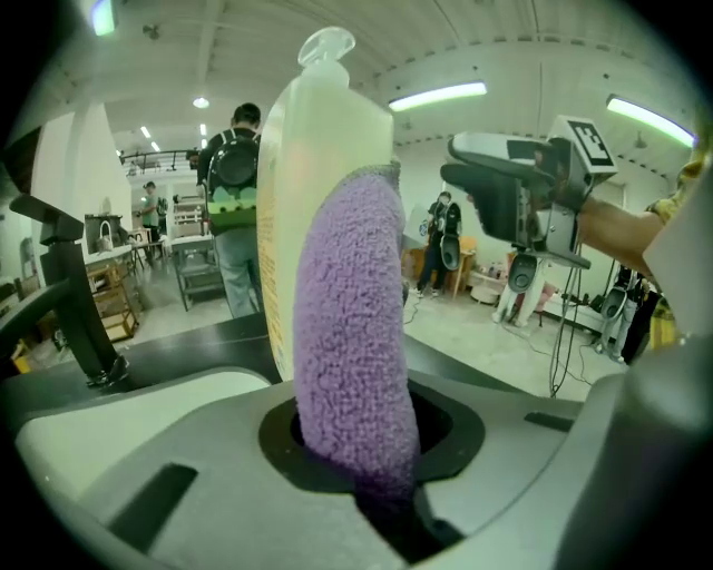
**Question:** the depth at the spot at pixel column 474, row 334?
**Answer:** 1.83 meters.

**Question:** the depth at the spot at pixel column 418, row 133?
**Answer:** 2.76 meters.

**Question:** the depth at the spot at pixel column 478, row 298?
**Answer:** 2.71 meters.

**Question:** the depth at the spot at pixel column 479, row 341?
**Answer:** 1.70 meters.

